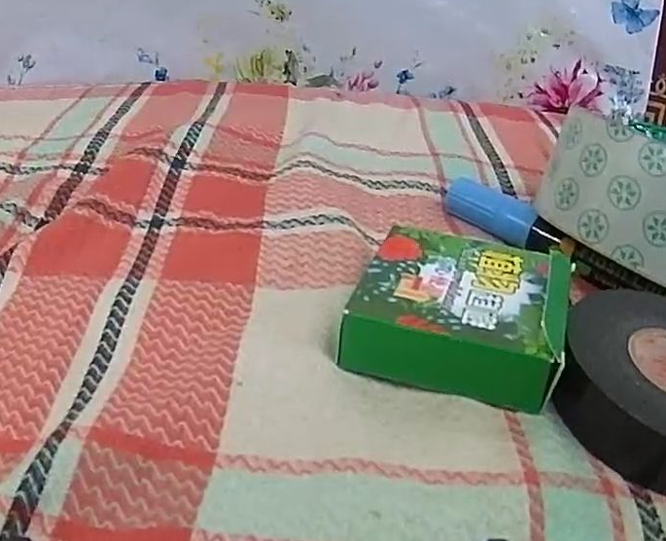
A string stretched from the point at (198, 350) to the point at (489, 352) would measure 8.2cm.
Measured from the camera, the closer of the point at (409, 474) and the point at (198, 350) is the point at (409, 474).
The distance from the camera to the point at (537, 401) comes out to 19.4cm.
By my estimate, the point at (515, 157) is 36.8cm from the camera.
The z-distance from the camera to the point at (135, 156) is 31.4cm.
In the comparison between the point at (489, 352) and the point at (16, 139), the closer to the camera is the point at (489, 352).
